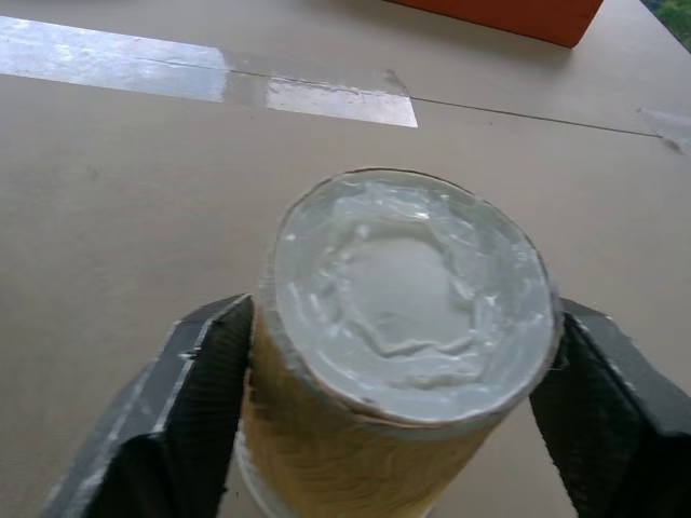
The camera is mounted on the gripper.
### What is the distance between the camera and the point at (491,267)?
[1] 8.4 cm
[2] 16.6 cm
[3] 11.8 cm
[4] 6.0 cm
1

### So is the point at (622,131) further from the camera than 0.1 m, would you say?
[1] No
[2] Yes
2

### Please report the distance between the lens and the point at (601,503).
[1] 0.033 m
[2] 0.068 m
2

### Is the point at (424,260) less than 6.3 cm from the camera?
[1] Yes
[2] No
2

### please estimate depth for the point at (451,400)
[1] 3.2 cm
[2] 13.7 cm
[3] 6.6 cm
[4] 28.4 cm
3

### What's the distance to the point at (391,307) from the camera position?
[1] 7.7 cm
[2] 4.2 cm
1

